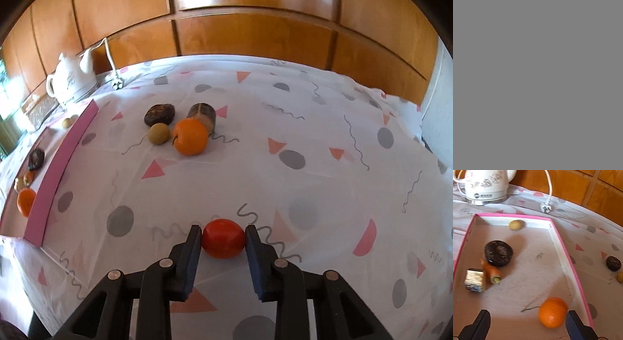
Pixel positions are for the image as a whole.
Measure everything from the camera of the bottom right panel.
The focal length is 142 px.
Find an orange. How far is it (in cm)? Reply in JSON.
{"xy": [553, 315], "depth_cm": 16.3}
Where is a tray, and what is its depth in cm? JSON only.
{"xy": [577, 280], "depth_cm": 21.4}
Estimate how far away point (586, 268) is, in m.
0.289
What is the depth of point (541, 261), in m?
0.267
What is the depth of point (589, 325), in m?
0.169
